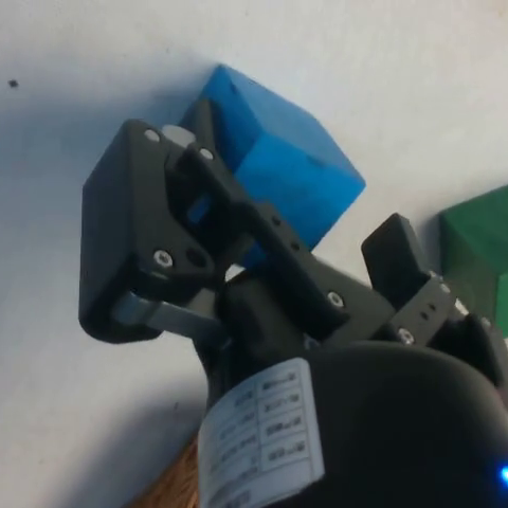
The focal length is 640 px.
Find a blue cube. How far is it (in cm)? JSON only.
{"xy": [284, 159], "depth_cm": 20.6}
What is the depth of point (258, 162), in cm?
20.4
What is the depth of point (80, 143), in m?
0.24
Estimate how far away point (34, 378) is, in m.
0.31
